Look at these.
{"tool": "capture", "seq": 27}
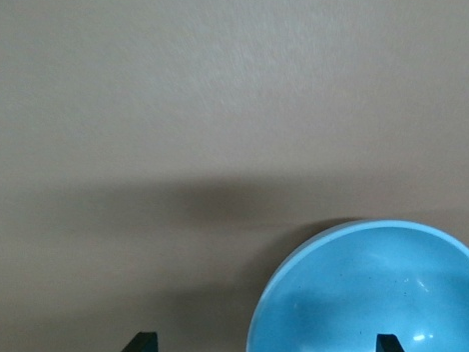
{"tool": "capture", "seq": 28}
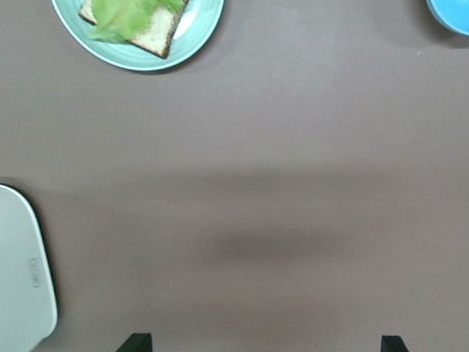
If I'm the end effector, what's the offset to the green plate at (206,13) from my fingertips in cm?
9.3 to the left / 25.4 up / 31.8 forward
